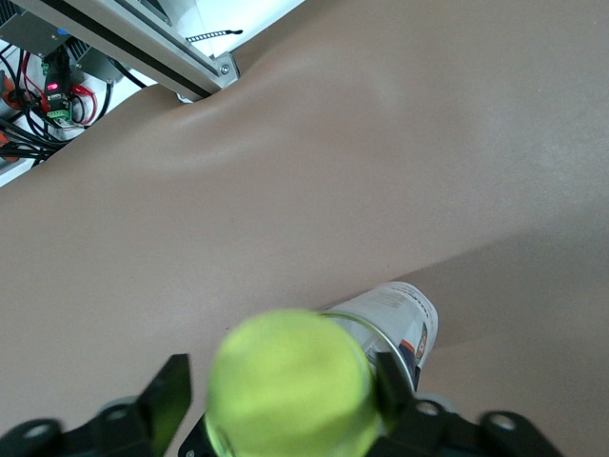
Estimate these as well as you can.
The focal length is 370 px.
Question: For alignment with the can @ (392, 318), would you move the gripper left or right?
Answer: right

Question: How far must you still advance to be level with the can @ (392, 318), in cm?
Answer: 3.8

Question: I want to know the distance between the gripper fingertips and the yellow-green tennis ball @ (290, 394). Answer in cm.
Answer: 3.7

